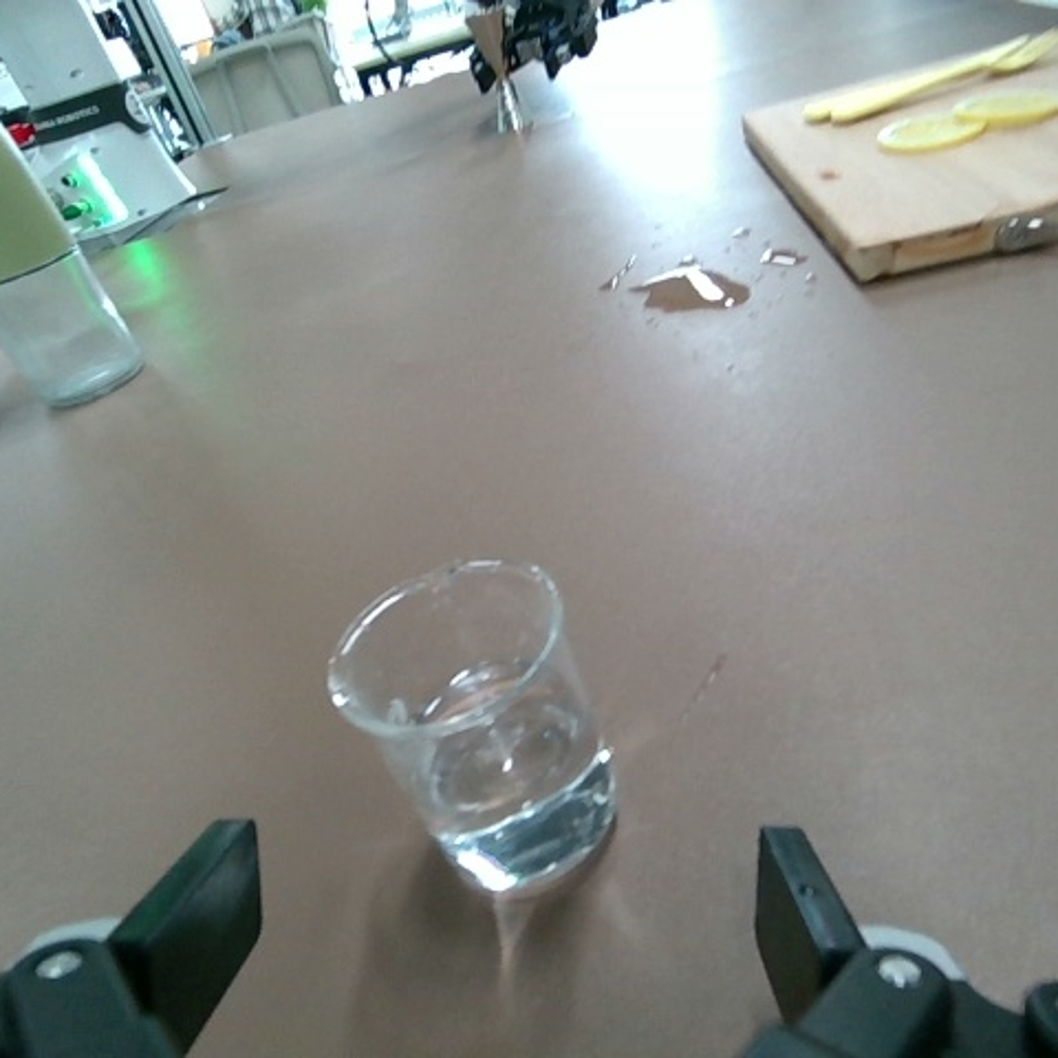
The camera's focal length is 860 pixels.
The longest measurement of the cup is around seven centimetres.
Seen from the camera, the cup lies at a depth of sixteen centimetres.
